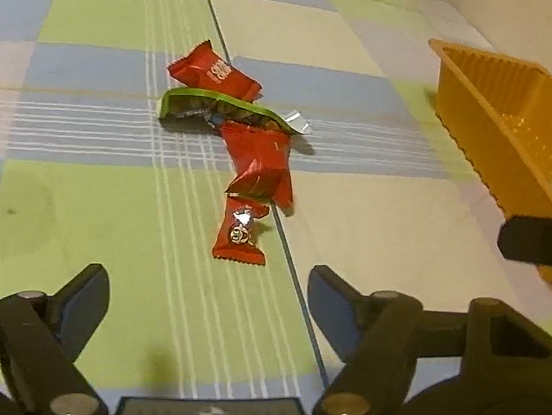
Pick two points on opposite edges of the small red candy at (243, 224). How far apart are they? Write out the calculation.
Actual span ≈ 3.7 cm
Opposite edges: (238, 261), (247, 199)
Span in the image = √((247 − 238)² + (261 − 199)²) = 63 px
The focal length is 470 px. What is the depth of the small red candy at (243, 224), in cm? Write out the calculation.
Depth = focal length × actual span ÷ span in the image = 470 × 3.7 ÷ 63 = 27.6 cm
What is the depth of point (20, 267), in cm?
23.2
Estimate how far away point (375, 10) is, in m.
0.597
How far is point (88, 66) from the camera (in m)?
0.373
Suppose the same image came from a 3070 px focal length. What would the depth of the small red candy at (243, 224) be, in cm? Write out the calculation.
Depth = focal length × actual span ÷ span in the image = 3070 × 3.7 ÷ 63 = 180.3 cm
